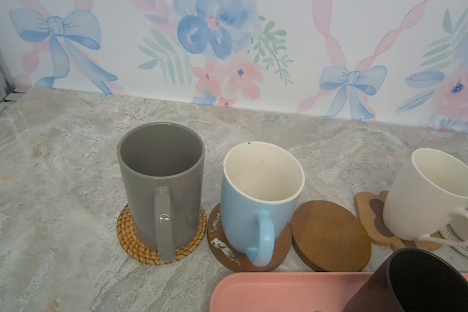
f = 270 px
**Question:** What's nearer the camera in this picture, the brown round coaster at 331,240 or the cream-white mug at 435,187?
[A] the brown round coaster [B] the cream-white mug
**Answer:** B

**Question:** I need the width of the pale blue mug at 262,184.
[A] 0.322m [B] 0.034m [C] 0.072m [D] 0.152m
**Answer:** C

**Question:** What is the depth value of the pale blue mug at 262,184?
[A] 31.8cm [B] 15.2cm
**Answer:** A

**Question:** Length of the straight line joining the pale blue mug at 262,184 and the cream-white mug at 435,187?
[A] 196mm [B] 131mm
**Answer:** A

